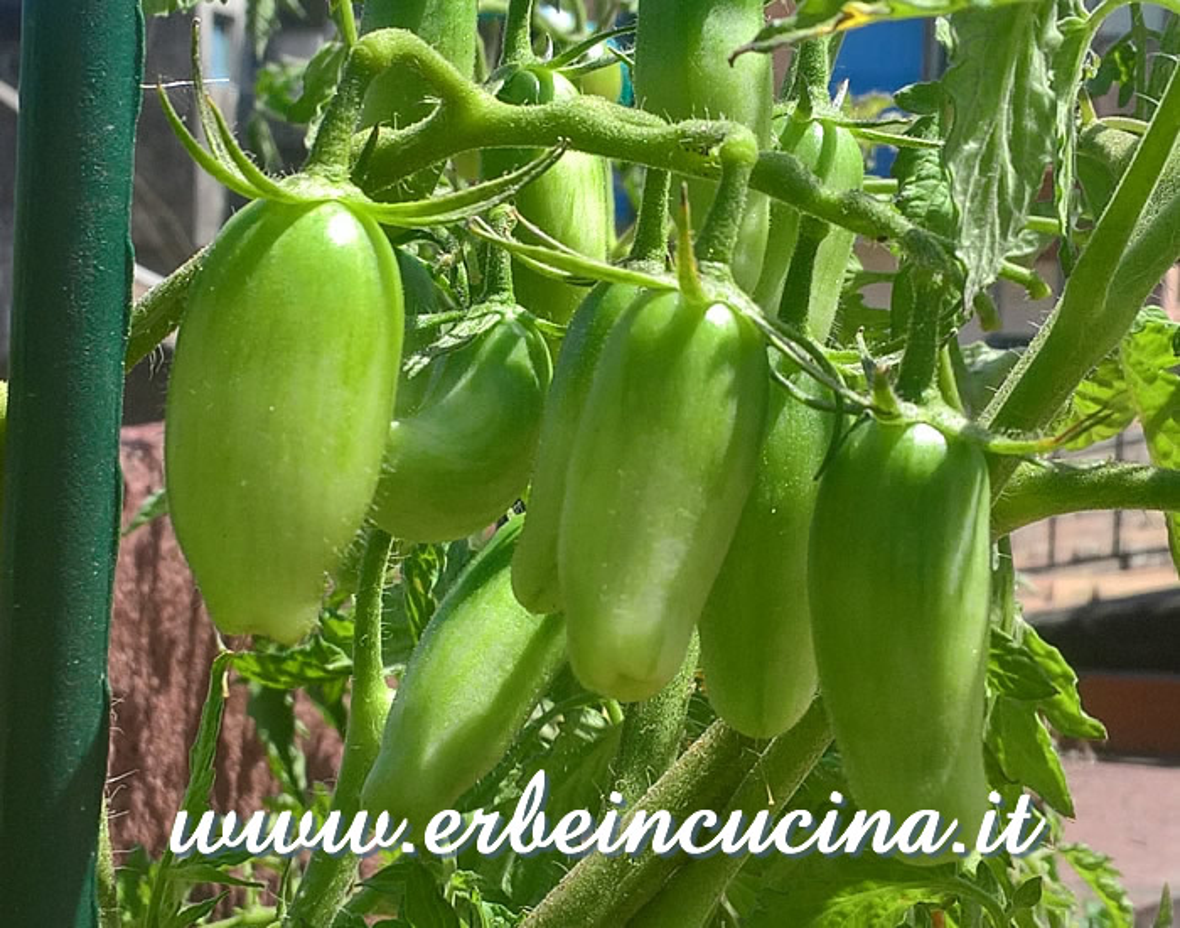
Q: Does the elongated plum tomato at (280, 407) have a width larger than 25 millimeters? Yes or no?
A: yes
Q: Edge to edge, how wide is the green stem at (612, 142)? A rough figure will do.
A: Probably around 8 millimeters.
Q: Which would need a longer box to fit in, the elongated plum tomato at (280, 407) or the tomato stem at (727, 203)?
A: my pick is the elongated plum tomato
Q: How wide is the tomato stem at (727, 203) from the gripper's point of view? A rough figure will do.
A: Looks like 5 millimeters.
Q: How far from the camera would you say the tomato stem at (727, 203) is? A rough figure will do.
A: Depth: 406 millimeters.
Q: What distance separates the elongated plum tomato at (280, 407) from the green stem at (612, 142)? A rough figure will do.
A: 82 millimeters or so.
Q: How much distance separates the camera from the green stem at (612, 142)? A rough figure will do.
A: The depth is 421 millimeters.
